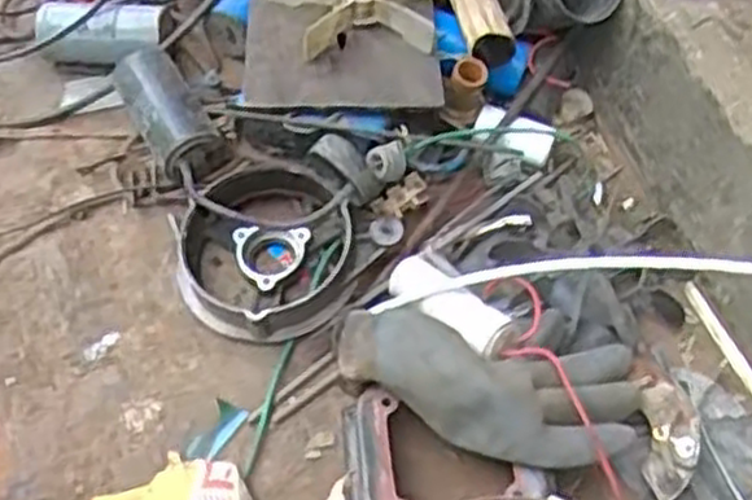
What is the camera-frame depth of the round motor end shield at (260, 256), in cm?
66.2
